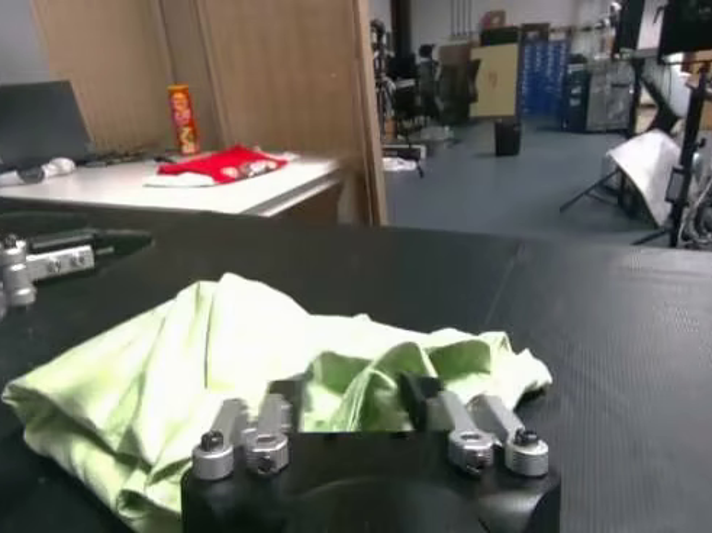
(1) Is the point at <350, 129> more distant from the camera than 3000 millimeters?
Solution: no
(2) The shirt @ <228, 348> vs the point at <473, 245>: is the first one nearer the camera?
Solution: yes
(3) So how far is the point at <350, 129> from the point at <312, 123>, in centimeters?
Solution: 12.5 centimeters
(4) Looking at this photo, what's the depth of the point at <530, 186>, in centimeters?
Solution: 382.0 centimeters
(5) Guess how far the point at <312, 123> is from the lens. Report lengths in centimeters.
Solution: 154.6 centimeters
